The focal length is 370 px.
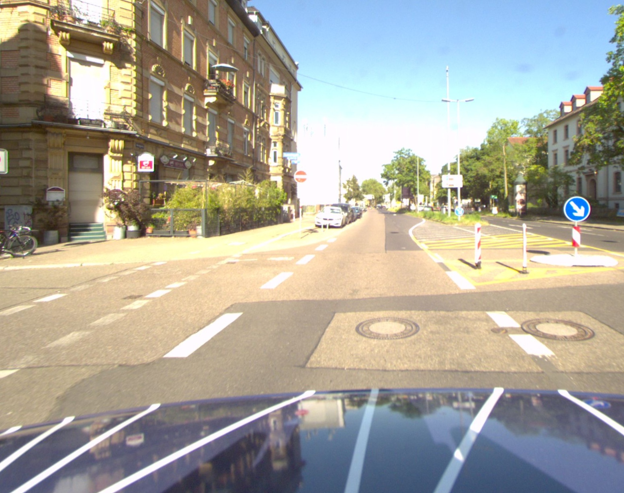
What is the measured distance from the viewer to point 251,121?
97.4ft

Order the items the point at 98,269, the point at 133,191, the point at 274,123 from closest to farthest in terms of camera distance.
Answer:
the point at 98,269
the point at 133,191
the point at 274,123

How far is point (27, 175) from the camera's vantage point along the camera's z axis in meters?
15.4

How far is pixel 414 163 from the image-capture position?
171ft

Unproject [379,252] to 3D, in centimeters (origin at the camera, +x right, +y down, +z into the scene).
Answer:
(240, 18, 1233)

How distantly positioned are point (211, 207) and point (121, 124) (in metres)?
4.92

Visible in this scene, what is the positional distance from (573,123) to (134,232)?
5234 centimetres

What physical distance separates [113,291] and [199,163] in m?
15.4

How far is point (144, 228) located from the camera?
58.1 ft

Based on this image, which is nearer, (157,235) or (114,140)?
(114,140)

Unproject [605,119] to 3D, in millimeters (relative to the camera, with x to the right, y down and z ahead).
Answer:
(22499, -9553, 23647)

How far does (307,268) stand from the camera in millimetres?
9792

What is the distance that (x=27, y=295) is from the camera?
26.3ft

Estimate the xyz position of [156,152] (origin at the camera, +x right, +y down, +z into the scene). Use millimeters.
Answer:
(-7095, -4512, 18408)

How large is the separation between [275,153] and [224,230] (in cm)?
2081

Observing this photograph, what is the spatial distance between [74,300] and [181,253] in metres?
5.78

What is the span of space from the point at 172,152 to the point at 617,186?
43277mm

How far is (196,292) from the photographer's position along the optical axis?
25.0 feet

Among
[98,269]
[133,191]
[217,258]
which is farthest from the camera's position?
[133,191]

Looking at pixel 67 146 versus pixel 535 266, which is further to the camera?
pixel 67 146

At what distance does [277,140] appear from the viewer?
34394 millimetres

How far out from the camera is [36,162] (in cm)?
1546

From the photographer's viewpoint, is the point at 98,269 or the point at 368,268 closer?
the point at 368,268
